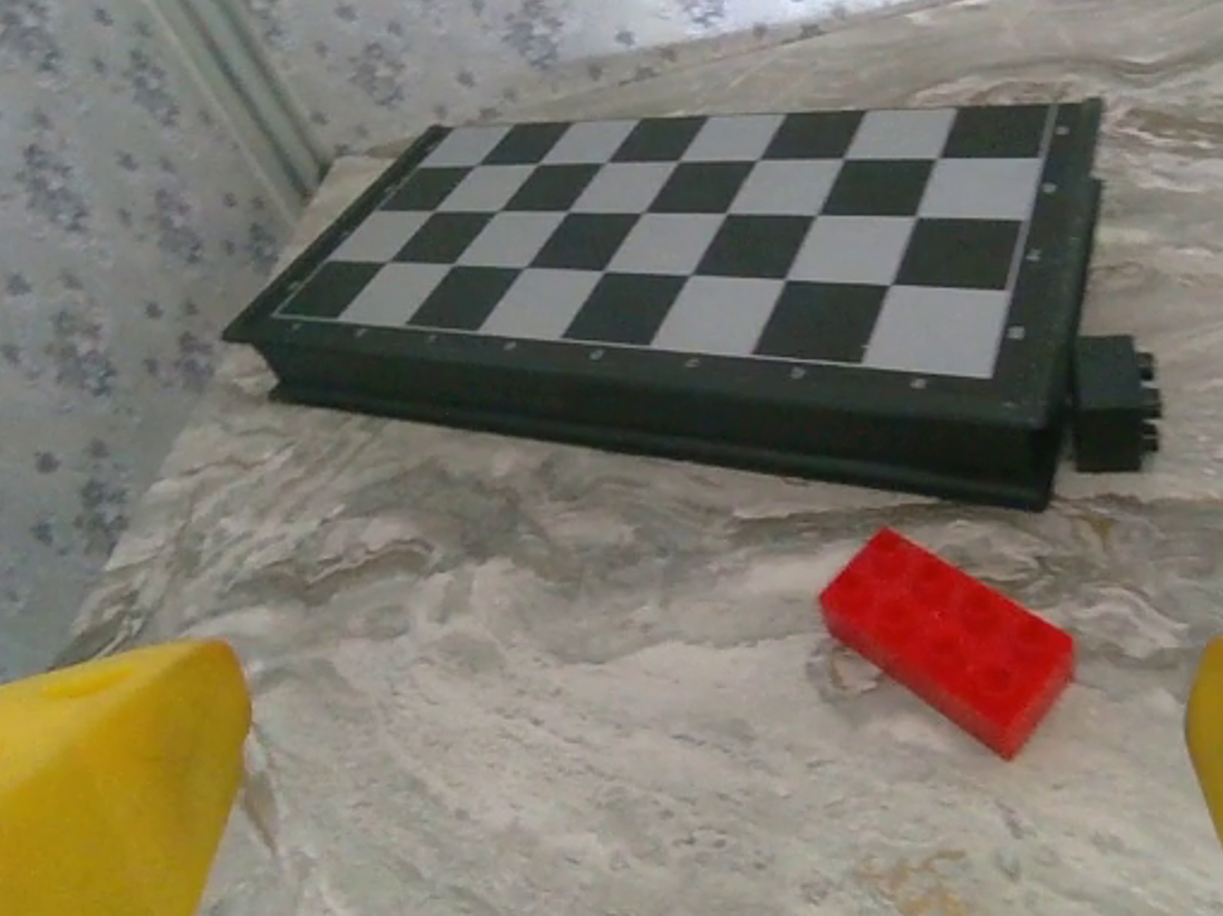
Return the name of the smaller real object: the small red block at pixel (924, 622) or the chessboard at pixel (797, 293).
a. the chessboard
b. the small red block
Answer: b. the small red block
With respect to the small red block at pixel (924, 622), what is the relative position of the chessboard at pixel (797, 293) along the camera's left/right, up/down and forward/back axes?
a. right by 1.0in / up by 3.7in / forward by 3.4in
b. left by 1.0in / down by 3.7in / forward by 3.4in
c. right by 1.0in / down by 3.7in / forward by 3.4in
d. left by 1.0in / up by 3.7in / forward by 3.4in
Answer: d. left by 1.0in / up by 3.7in / forward by 3.4in
